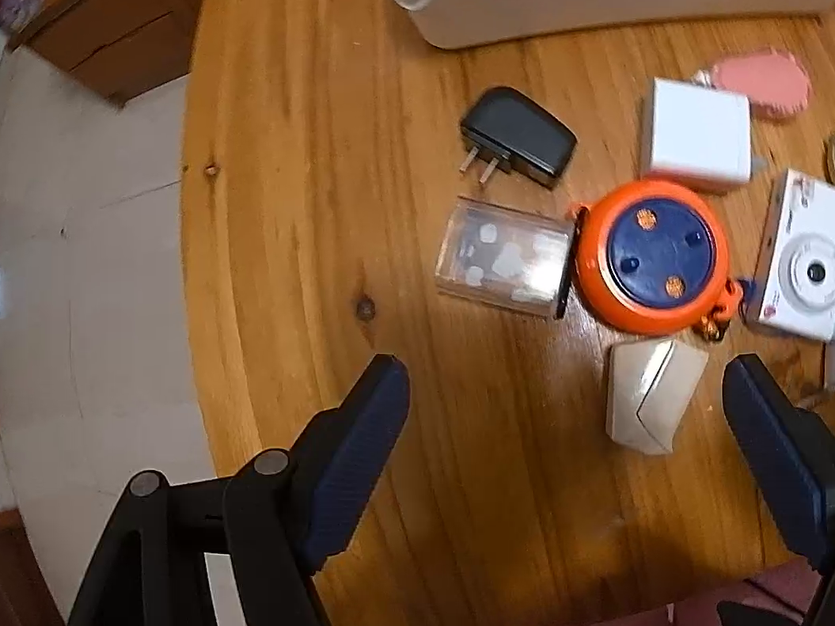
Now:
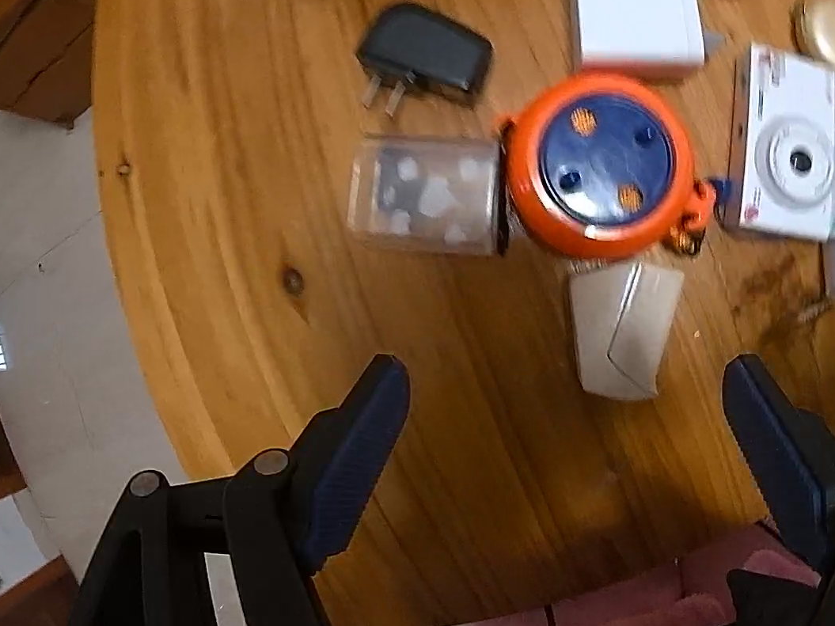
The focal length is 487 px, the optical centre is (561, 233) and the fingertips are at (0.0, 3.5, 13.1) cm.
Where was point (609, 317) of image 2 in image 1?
[642, 381]
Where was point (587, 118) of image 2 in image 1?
[650, 216]
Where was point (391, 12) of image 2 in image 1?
[493, 93]
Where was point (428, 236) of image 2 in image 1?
[497, 292]
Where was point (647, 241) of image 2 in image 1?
[682, 325]
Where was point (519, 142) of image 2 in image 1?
[591, 227]
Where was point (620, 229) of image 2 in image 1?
[663, 311]
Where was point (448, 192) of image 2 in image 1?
[520, 258]
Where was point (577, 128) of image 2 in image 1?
[640, 223]
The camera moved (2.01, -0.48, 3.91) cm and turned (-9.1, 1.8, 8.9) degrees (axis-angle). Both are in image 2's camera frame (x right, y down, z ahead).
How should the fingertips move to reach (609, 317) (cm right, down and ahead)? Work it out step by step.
Match in image 1: (642, 381)
Lens distortion: too large to triangulate
Depth by eye ≈ 19.2 cm
Right of the camera = (x - centre x) · depth / focal length = (609 - 561) · 19.2 / 487 = 1.9 cm
Down from the camera = (y - centre y) · depth / focal length = (317 - 233) · 19.2 / 487 = 3.3 cm
Offset = (right, down, depth) - fingertips = (1.9, 3.3, 19.2) - (0.0, 3.5, 13.1) = (1.9, -0.2, 6.1) cm
Would closing now pinch that exact spot? no
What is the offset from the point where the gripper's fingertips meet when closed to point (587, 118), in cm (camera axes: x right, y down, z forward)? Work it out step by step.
Match in image 1: (650, 216)
Lens distortion: small
With the camera's turn undone = (650, 216) rotated by (9.1, -1.8, -8.9) degrees = (626, 125)
Shift in x = 626 - 587 = 39 px
Pixels from centre = 626 - 561 = 65 px
Depth = (focal length · move right - pixels from centre · move ahead) / shift = (487 · 2.01 - 65 · 3.91) / 39 = (978.87 - 254.15) / 39 = 724.72 / 39 = 18.6 cm
Right of the camera = (x - centre x) · depth / focal length = (587 - 561) · 18.6 / 487 = 1.0 cm
Down from the camera = (y - centre y) · depth / focal length = (118 - 233) · 18.6 / 487 = -4.4 cm
Offset = (right, down, depth) - fingertips = (1.0, -4.4, 18.6) - (0.0, 3.5, 13.1) = (1.0, -7.9, 5.5) cm
Would closing now pinch that exact spot? no
